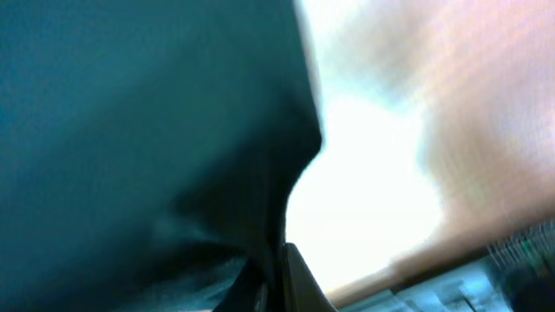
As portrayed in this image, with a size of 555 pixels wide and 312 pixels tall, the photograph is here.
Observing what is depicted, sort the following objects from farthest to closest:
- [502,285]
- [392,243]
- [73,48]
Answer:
[392,243] → [502,285] → [73,48]

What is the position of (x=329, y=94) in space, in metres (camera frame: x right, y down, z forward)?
(0.039, -0.044, 0.205)

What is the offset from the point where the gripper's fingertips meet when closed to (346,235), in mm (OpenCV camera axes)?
(64, 37, 154)

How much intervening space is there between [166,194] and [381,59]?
177 millimetres

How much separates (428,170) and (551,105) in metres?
0.09

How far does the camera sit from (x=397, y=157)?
216mm

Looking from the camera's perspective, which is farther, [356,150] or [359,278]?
[359,278]

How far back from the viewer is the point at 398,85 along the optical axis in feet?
0.65

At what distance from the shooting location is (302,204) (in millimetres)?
242

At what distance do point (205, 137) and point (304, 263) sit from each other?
129mm

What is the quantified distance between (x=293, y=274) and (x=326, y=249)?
0.20 metres

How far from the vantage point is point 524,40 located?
176 millimetres

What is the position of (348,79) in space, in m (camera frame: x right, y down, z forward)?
(0.052, -0.054, 0.200)

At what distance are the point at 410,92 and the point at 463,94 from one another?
3.5 cm

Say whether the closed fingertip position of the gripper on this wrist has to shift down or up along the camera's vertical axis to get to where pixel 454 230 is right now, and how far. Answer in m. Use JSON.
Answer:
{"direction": "down", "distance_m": 0.029}

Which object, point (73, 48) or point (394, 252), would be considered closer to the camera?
point (73, 48)

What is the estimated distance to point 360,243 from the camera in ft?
0.82

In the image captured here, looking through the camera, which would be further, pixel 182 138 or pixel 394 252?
pixel 394 252

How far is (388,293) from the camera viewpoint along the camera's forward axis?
9.87 inches

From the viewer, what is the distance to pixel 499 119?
0.642ft

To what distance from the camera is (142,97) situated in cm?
17.8

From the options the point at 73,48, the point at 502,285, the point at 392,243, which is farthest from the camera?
the point at 392,243

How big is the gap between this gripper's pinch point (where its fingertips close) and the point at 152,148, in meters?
0.13

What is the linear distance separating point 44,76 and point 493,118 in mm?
303

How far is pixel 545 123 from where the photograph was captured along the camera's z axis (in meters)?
0.19

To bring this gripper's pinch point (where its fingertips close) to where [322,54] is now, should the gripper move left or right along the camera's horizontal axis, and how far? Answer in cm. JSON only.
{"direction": "right", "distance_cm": 3.3}

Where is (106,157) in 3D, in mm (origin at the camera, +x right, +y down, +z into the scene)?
(-118, 2, 195)
